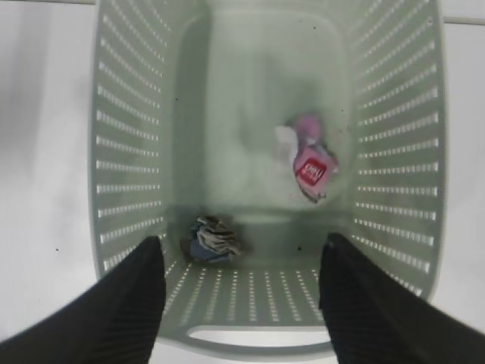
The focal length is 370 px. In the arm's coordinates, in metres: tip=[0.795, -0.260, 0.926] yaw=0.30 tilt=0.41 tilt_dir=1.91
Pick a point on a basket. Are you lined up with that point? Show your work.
Basket: pixel (198, 80)
Going straight down, the gripper lands at: (240, 202)
Gap right in the image ≈ -0.029 m
Gap up in the image ≈ 0.083 m
Image right, in the arm's axes = (cos(yaw), sin(yaw)) = (cos(0.30), sin(0.30)) = (0.955, 0.296)
Image up, in the arm's axes = (-sin(yaw), cos(yaw)) = (-0.296, 0.955)
Move = gap right × image right + gap up × image up = -0.029 × (0.955, 0.296) + 0.083 × (-0.296, 0.955) = (-0.052, 0.071) m
Target = tip + move = (0.795, -0.260) + (-0.052, 0.071) = (0.743, -0.189) m
Distance to move = √((-0.052)² + 0.071²) = 0.088 m
Lined up (within 0.02 m)? 0.088 ≥ 0.02, so no
